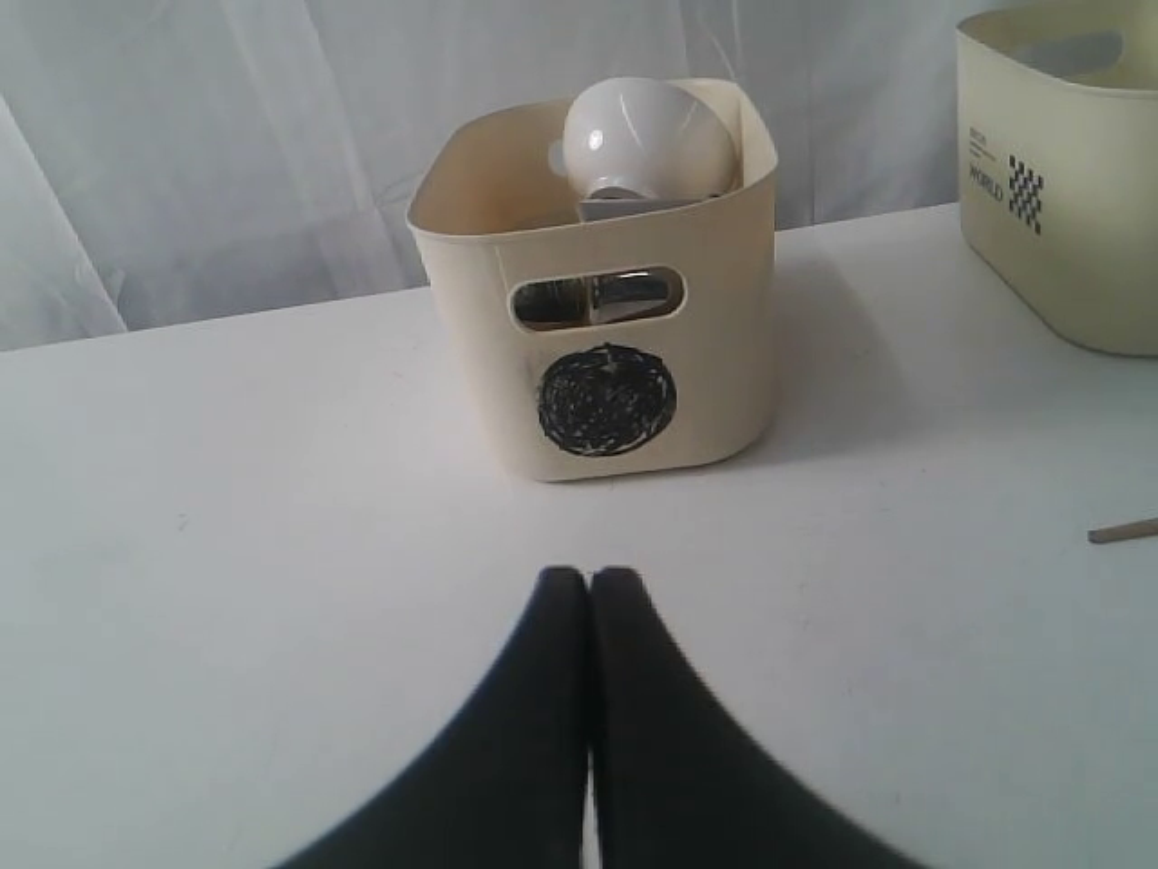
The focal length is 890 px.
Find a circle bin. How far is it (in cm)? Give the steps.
Location: (585, 399)
Edge pixels: (440, 311), (773, 260)
Span in the image = √((773 − 440)² + (311 − 260)²) = 337 px
Real span ≈ 15.7 cm
Depth = focal length × real span / span in the image = 890 × 15.7 / 337 = 41.5 cm
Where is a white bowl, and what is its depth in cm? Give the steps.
Location: (641, 136)
Edge pixels: (563, 137), (731, 140)
Span in the image = √((731 − 563)² + (140 − 137)²) = 168 px
Real span ≈ 10.2 cm
Depth = focal length × real span / span in the image = 890 × 10.2 / 168 = 54.0 cm
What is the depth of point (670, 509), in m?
0.430
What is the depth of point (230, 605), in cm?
42.1
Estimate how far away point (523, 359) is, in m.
0.414
